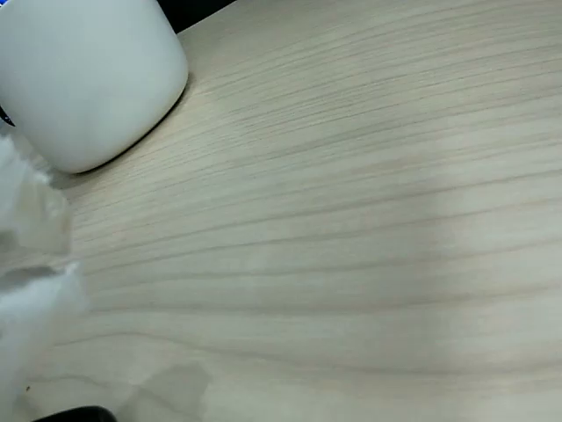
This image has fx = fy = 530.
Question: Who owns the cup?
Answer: I can't tell from the photo who owns it.

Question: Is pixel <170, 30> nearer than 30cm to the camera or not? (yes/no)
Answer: yes

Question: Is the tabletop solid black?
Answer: No, the tabletop is a pale wood-grain surface.

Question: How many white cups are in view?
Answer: Just one

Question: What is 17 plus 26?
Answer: 43

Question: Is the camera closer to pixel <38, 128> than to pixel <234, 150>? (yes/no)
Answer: no

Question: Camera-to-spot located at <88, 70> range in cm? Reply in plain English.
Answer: About 16.8cm from the camera.

